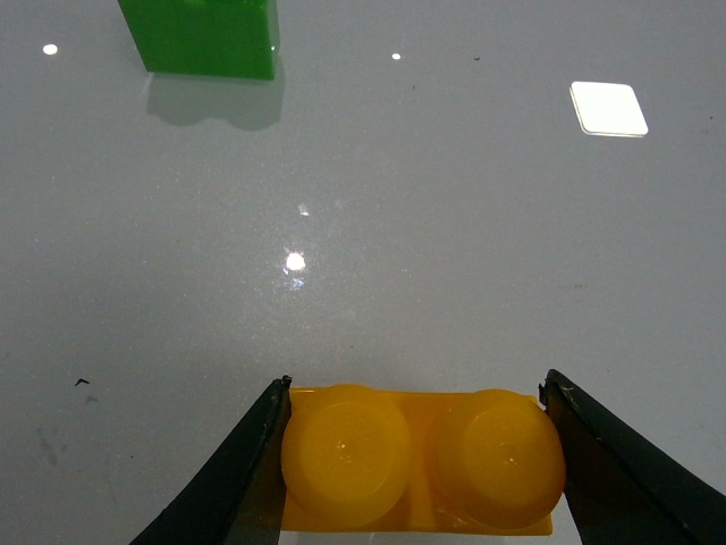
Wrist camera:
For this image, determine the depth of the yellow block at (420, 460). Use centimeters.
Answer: Somewhere near 9.1 cm.
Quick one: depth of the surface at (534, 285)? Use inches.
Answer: Looks like 7.3 in.
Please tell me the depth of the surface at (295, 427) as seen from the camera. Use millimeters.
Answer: The surface at (295, 427) sits about 87 mm away.
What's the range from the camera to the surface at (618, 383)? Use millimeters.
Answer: Depth: 168 mm.
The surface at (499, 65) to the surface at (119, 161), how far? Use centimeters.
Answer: Estimated: 20.1 cm.
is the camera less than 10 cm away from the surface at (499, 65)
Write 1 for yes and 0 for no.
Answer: 0
